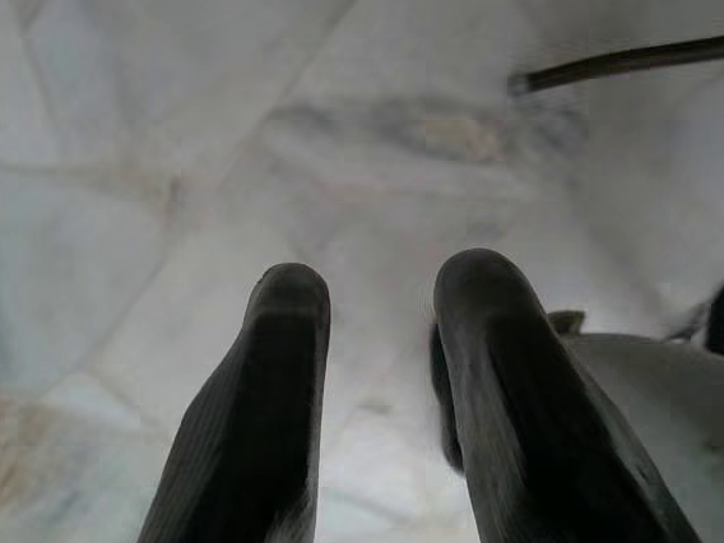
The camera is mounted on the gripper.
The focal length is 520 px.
The depth at pixel x=120, y=492 is 27.1 in.
The estimated distance from pixel x=543, y=224 to pixel x=370, y=139 is 9.3 in.
From the lens, pixel x=153, y=245 is about 26.2 in away.
The distance from the camera to pixel x=543, y=224 is 24.9 in.
